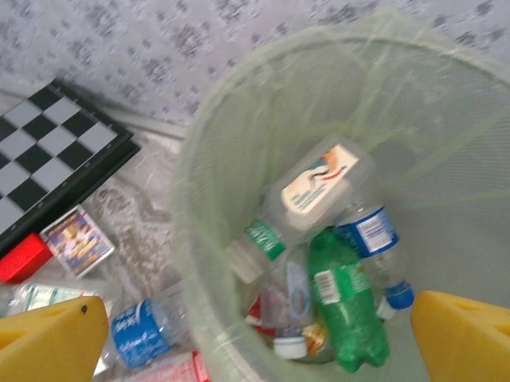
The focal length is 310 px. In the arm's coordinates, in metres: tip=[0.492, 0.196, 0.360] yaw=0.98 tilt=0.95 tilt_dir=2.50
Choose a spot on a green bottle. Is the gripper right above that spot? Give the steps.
Green bottle: pixel (347, 310)
Spot straight below the gripper: (251, 327)
Error right in the image ≈ 0.102 m
Error up in the image ≈ 0.030 m
Image right, in the arm's axes = (cos(yaw), sin(yaw)) = (cos(0.98), sin(0.98)) = (0.557, 0.830)
Image up, in the arm's axes = (-sin(yaw), cos(yaw)) = (-0.830, 0.557)
Move = error right × image right + error up × image up = 0.102 × (0.557, 0.830) + 0.030 × (-0.830, 0.557) = (0.032, 0.101) m
Goal = tip + move = (0.492, 0.196) + (0.032, 0.101) = (0.524, 0.297) m
Distance to move = √(0.032² + 0.101²) = 0.106 m
Lined up (within 0.02 m)? 0.106 ≥ 0.02, so no
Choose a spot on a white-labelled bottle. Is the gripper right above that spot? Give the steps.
White-labelled bottle: pixel (319, 187)
Spot straight below the gripper: (251, 327)
Error right in the image ≈ 0.066 m
Error up in the image ≈ 0.124 m
Image right, in the arm's axes = (cos(yaw), sin(yaw)) = (cos(0.98), sin(0.98)) = (0.557, 0.830)
Image up, in the arm's axes = (-sin(yaw), cos(yaw)) = (-0.830, 0.557)
Move = error right × image right + error up × image up = 0.066 × (0.557, 0.830) + 0.124 × (-0.830, 0.557) = (-0.066, 0.124) m
Goal = tip + move = (0.492, 0.196) + (-0.066, 0.124) = (0.426, 0.320) m
Distance to move = √((-0.066)² + 0.124²) = 0.140 m
Lined up (within 0.02 m)? 0.140 ≥ 0.02, so no
